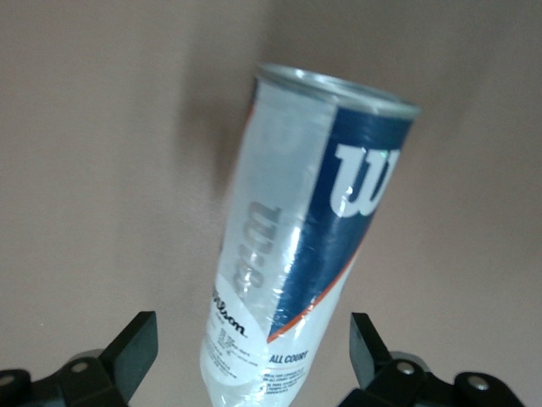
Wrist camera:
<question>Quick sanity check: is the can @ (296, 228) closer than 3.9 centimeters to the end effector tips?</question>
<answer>nope</answer>
